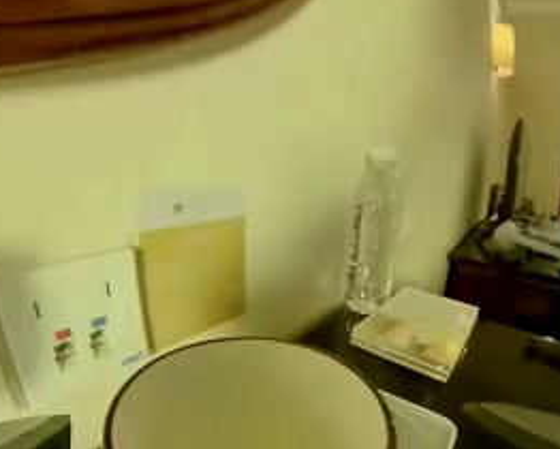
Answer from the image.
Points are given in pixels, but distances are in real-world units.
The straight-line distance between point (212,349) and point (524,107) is 411.5 cm.
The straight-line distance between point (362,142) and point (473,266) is 85.5 cm.
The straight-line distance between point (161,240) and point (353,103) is 30.3 cm.
